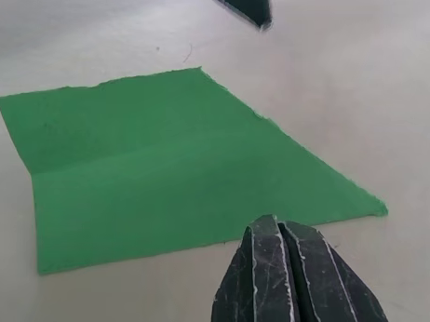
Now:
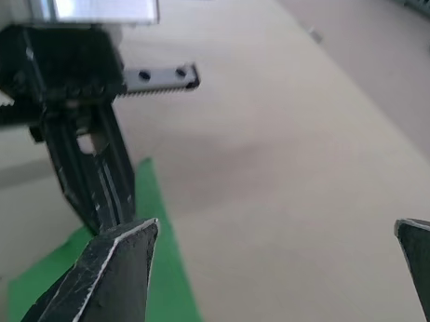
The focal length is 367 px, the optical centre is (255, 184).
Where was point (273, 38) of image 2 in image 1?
out of view
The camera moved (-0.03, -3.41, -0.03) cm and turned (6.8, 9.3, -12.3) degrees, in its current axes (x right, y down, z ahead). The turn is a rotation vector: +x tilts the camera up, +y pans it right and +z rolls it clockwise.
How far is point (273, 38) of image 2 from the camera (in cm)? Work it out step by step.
In image 1: out of view, so can't triangulate
Depth ≈ 35.0 cm
